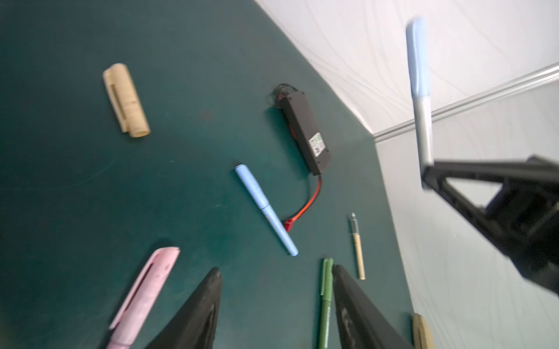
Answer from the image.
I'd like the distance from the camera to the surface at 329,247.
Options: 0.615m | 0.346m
0.346m
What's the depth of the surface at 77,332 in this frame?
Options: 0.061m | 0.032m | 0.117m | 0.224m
0.117m
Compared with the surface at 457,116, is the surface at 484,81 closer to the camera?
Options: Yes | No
Yes
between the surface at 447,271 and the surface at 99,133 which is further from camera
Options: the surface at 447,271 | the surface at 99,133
the surface at 447,271
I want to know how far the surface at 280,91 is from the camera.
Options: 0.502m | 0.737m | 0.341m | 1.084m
0.341m
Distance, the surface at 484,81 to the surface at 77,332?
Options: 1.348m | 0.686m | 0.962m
0.962m
